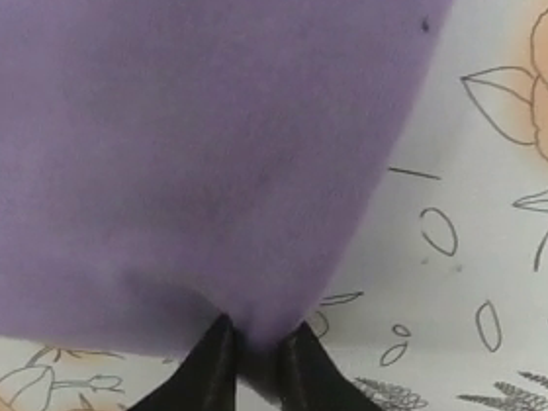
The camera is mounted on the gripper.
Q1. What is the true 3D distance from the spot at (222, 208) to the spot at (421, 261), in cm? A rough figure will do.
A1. 4 cm

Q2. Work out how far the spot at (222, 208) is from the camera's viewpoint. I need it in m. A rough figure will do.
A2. 0.13 m

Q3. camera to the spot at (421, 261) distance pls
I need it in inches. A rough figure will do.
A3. 5 in

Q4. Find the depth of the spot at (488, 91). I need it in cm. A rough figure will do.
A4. 12 cm

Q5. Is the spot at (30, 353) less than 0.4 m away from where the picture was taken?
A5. yes

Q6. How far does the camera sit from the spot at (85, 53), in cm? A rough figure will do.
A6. 11 cm

